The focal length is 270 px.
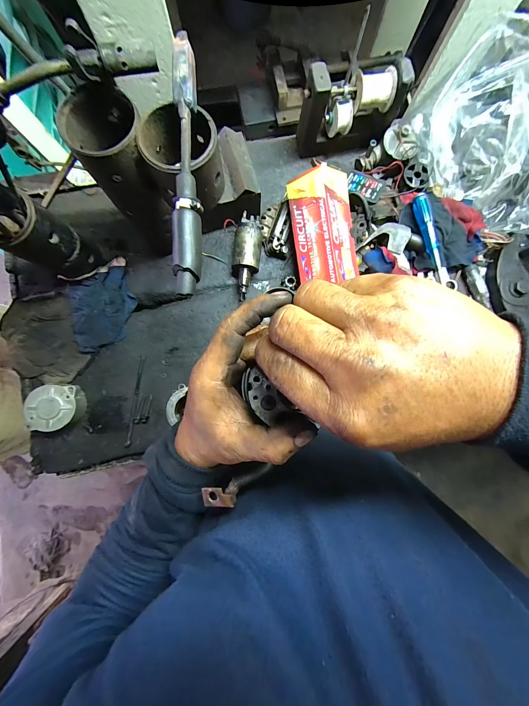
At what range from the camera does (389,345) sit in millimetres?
114

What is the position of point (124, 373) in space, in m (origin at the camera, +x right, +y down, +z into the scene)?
(-0.265, 0.039, 0.512)

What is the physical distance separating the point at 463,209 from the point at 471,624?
605mm

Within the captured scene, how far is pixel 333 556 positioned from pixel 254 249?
44.6cm

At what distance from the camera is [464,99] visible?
1.483 feet

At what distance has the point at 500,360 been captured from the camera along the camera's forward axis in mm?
117

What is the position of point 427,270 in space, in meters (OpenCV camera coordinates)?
(0.310, -0.158, 0.515)

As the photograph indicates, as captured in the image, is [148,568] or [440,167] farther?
[440,167]

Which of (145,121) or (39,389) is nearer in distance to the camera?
(145,121)

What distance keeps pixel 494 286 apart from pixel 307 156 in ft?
1.430

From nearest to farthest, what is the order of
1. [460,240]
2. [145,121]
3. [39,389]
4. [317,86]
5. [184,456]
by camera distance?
[184,456] < [145,121] < [317,86] < [39,389] < [460,240]

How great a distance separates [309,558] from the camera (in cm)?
18.4

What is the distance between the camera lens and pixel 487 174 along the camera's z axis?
483 mm

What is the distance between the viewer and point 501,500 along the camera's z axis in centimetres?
128.1

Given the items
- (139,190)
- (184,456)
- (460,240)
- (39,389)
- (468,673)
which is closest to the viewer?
(468,673)

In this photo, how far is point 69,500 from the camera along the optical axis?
1.257 metres

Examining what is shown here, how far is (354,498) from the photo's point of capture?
213 millimetres

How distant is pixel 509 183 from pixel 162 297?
65.1cm

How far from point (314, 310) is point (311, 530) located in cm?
16.1

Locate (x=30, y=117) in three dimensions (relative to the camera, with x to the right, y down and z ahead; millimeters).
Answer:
(-350, -353, 405)

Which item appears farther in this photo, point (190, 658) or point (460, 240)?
point (460, 240)

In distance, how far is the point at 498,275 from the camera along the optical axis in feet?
1.649

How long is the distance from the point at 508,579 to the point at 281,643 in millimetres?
147
